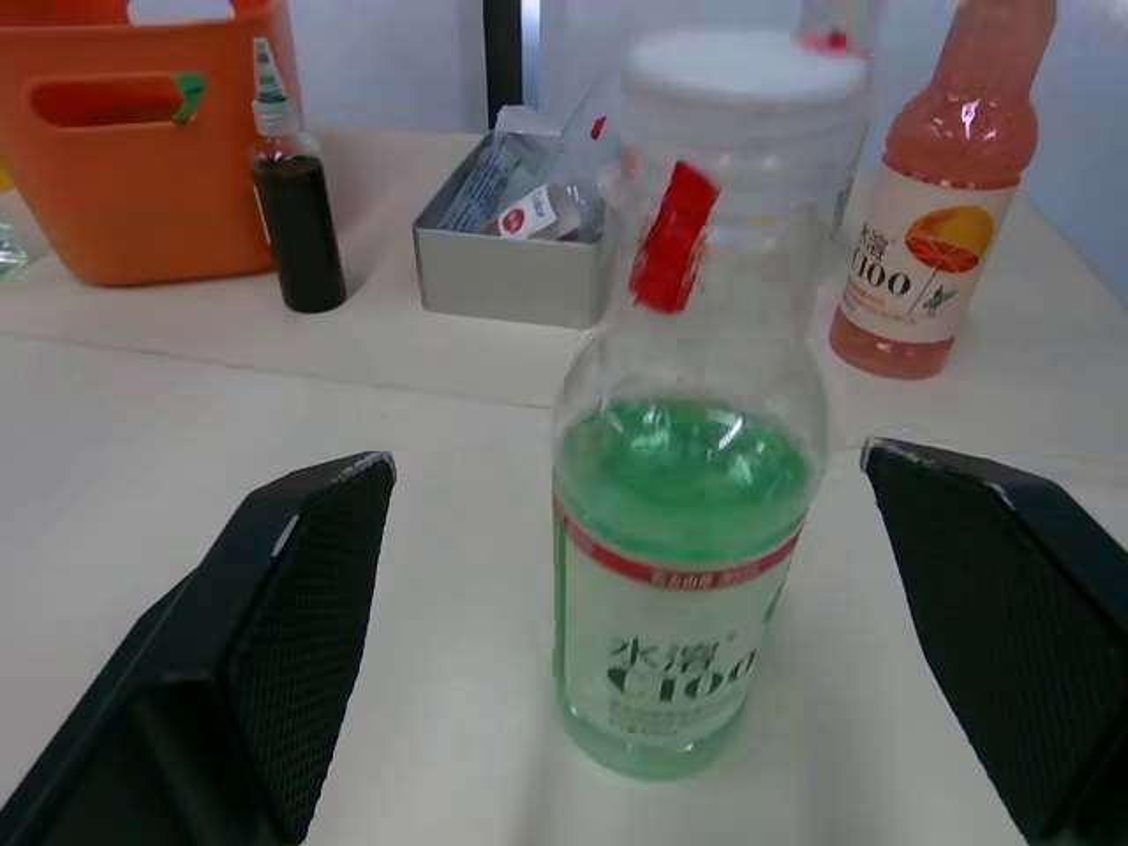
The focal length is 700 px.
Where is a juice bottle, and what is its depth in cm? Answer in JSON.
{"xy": [961, 141], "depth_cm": 30.9}
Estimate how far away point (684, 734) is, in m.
0.19
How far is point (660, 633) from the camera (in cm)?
16.4
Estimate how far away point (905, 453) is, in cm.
9.3
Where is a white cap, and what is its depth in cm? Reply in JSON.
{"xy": [275, 115], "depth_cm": 35.3}
